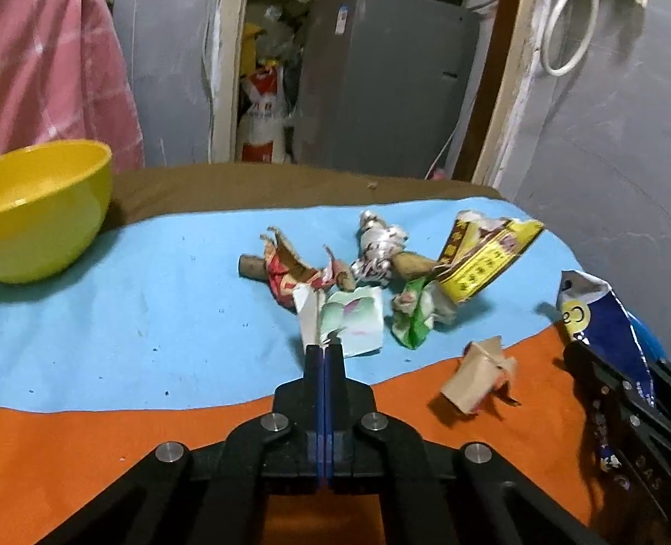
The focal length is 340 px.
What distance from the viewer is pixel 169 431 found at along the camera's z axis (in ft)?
0.383

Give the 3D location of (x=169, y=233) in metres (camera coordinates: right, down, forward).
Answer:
(-0.117, -0.028, 0.216)

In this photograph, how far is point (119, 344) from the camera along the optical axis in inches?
5.65

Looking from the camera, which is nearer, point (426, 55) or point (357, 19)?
point (357, 19)

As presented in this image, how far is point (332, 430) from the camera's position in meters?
0.078

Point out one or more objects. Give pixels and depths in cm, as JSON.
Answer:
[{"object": "thin white-green paper scrap", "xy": [343, 321], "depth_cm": 17.5}]

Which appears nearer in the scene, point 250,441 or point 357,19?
point 250,441

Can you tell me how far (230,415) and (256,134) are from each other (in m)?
1.546

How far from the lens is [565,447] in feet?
0.422

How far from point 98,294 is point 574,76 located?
1.047m

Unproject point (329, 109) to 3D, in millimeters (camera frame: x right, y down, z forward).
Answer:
(-17, -558, 1061)

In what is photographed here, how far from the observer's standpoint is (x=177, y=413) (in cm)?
12.5

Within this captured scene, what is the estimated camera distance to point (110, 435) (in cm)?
10.6

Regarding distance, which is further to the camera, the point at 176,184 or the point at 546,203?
the point at 546,203

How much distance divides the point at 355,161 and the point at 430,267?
1.032 m

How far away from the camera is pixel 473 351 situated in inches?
5.71

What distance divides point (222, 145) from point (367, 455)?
2.246 feet

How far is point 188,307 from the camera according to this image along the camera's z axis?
17.3 centimetres
